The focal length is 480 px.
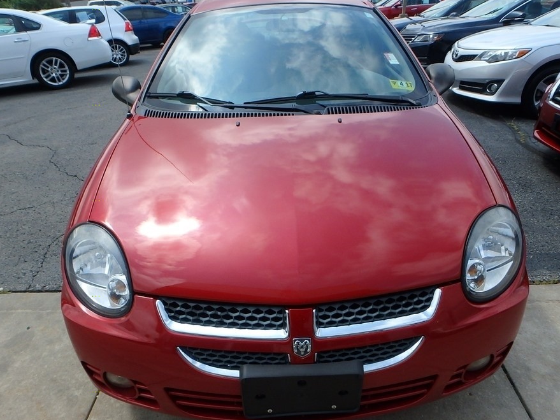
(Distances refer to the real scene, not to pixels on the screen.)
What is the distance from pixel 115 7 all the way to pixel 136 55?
145 centimetres

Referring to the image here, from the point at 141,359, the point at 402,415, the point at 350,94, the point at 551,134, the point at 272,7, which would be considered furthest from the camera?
the point at 551,134

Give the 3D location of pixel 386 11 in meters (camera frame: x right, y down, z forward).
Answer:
(4.01, -7.46, 18.01)

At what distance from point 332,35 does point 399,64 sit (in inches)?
16.3

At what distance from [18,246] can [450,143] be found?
2.90 metres

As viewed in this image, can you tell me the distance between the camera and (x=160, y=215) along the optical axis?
1.66 meters

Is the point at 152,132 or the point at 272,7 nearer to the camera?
the point at 152,132

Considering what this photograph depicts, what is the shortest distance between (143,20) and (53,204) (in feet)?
38.8

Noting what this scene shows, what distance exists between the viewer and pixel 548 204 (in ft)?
11.7

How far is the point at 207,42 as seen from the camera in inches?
105

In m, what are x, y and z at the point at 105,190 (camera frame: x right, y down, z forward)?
(-0.66, -0.07, 1.82)

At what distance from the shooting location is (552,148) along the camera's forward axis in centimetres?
388

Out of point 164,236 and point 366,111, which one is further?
point 366,111

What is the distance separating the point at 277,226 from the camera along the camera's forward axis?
1.56m

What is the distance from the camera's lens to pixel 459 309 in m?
1.49

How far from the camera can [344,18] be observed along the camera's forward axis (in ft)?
9.31

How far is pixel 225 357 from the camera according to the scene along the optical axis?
4.86 feet

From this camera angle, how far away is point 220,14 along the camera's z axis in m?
2.88

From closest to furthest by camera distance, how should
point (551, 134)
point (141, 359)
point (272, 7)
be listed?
point (141, 359) → point (272, 7) → point (551, 134)

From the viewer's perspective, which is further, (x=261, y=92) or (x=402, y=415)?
(x=261, y=92)

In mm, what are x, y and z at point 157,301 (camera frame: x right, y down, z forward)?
(-384, 285, 1490)

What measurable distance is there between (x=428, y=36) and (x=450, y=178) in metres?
7.16

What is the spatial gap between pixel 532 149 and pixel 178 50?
12.0 feet
